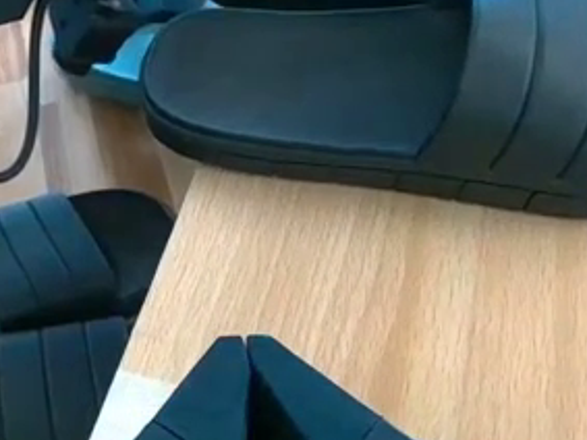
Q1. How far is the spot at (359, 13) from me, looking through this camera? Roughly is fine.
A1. Around 32 cm

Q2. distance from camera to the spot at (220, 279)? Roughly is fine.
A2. Around 28 cm

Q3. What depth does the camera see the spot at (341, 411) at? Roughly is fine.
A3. Around 8 cm

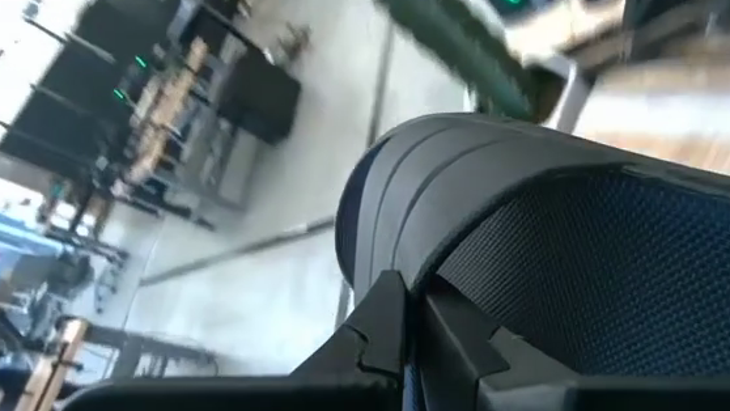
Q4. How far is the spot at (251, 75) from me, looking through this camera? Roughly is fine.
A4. Around 342 cm

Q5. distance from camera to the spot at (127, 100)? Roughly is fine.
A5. Around 348 cm

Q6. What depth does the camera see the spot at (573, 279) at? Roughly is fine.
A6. Around 12 cm

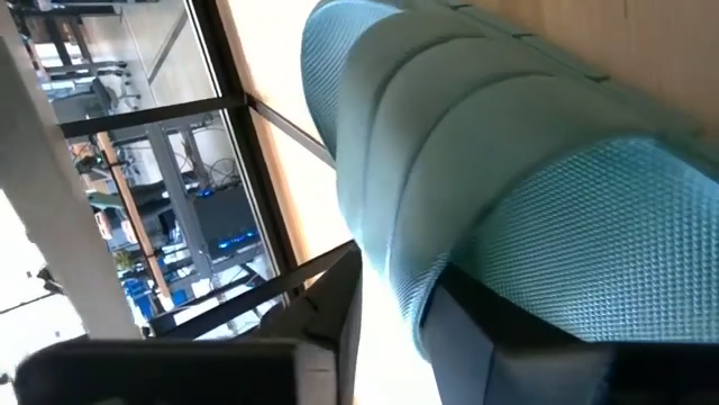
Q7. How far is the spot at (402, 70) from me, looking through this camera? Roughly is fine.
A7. Around 10 cm

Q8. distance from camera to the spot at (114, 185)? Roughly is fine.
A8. Around 258 cm

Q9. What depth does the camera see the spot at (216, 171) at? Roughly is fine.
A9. Around 273 cm

